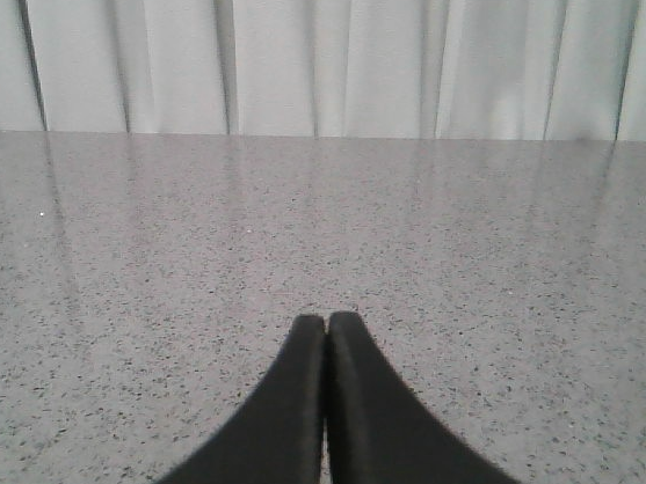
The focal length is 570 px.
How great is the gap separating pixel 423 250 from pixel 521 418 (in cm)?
17.8

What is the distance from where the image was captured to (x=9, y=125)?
2.550ft

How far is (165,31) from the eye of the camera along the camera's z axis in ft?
2.248

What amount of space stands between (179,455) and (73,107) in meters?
0.600

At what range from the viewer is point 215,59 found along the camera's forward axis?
700 mm

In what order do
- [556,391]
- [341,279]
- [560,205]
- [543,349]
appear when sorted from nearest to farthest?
1. [556,391]
2. [543,349]
3. [341,279]
4. [560,205]

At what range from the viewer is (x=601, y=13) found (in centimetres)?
66.6

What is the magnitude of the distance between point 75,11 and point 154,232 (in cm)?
38.1

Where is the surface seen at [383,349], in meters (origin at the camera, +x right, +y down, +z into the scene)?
(0.033, 0.059, 0.321)

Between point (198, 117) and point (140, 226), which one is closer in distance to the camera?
point (140, 226)

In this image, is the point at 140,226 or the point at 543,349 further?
the point at 140,226

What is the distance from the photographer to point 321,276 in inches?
15.56

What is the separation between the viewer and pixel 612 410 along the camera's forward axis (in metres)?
0.279

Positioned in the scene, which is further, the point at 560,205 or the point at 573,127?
the point at 573,127

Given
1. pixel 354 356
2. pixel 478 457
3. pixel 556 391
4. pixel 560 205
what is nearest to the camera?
pixel 478 457

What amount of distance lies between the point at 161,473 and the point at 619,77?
701 millimetres

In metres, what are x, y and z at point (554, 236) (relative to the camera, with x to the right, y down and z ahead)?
(0.186, -0.004, 0.461)

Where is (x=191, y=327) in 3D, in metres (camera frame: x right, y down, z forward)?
(-0.077, 0.050, 0.339)

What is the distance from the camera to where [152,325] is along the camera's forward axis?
0.340 m

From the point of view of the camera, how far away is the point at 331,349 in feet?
0.329

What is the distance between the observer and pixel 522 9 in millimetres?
675

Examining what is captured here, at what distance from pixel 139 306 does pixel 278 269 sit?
96mm

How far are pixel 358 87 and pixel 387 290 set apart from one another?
0.400 meters
